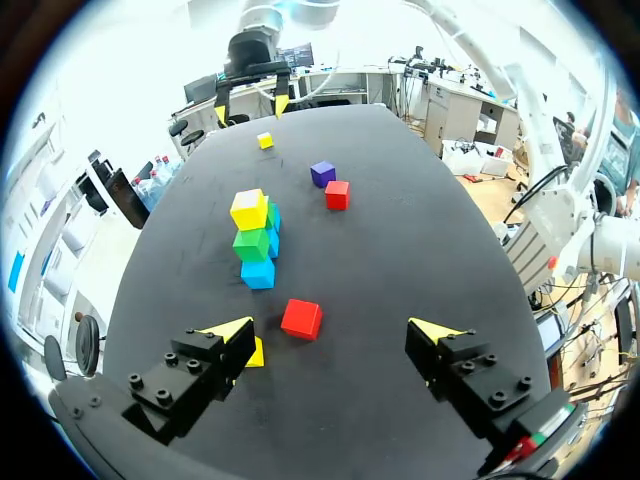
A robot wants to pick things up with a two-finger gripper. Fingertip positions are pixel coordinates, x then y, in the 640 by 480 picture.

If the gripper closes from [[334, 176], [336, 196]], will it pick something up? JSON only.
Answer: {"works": false, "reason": "finger_hits_object"}

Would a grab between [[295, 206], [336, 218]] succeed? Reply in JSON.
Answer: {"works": false, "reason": "misses"}

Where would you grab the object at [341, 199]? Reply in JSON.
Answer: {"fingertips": [[321, 198], [355, 201]]}

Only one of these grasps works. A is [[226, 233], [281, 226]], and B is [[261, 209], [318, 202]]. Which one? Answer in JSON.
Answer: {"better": "A", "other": "finger_hits_object"}

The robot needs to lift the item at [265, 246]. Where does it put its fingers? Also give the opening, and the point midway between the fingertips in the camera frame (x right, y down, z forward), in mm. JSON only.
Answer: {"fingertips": [[232, 228], [275, 225]], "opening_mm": 52, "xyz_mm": [-84, -19, 221]}

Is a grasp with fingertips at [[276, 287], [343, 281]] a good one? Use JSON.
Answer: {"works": false, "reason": "misses"}

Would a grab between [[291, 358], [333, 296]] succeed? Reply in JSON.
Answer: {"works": true}

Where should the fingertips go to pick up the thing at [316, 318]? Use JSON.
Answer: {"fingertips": [[280, 317], [330, 328]]}

